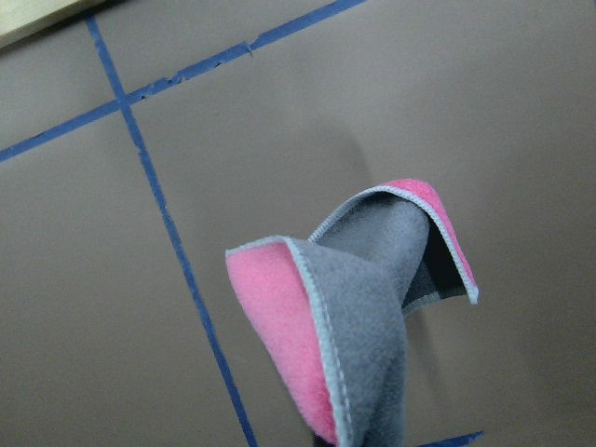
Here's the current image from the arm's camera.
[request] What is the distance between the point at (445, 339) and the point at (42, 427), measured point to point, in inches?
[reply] 17.1 in
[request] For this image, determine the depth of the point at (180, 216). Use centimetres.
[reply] 40.4 cm
